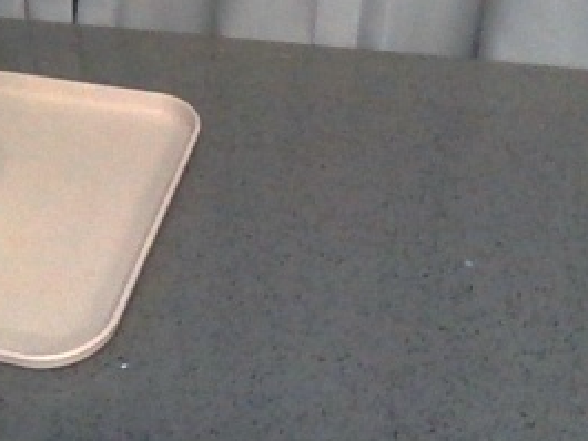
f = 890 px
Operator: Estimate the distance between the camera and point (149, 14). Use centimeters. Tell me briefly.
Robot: 66.6 cm, roughly.
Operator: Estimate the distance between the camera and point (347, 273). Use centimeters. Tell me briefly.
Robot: 46.4 cm, roughly.
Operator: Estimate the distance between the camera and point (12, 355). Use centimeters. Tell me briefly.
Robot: 39.5 cm, roughly.
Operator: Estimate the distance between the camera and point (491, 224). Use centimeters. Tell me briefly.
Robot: 50.2 cm, roughly.
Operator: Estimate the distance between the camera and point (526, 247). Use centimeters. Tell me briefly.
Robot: 48.9 cm, roughly.
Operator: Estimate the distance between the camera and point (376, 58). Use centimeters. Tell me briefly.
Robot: 64.3 cm, roughly.
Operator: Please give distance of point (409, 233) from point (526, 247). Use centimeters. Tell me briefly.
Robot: About 6.1 cm, straight-line.
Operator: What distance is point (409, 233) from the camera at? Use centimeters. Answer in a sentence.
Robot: It's roughly 49.1 cm from the lens.
